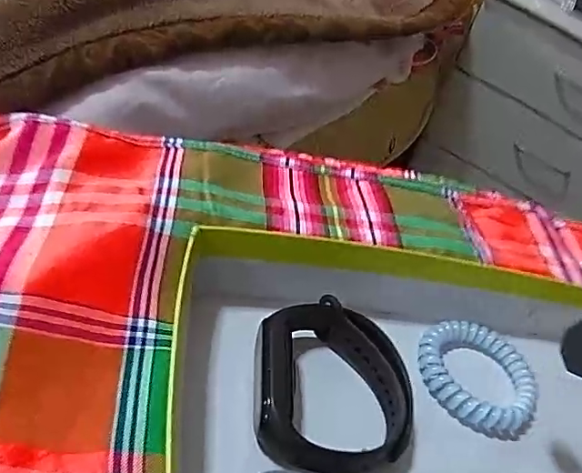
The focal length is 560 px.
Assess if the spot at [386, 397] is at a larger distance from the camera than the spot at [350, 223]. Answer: No.
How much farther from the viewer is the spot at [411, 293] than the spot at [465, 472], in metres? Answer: Behind the spot at [465, 472], at a greater camera distance, sits the spot at [411, 293], by 0.05 m.
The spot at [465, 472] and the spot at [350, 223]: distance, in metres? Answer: The distance separating the spot at [465, 472] and the spot at [350, 223] is roughly 0.13 m.
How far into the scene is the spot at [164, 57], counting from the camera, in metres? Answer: The distance between the camera and the spot at [164, 57] comes out to 0.43 m.
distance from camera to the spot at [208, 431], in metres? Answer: Looking through the camera, the spot at [208, 431] is about 0.17 m away.
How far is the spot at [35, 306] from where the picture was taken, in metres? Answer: The spot at [35, 306] is at a depth of 0.19 m.
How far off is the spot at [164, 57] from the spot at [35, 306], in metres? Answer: The straight-line distance between the spot at [35, 306] and the spot at [164, 57] is 0.30 m.
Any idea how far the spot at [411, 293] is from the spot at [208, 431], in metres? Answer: A straight line from the spot at [411, 293] to the spot at [208, 431] would be 0.10 m long.
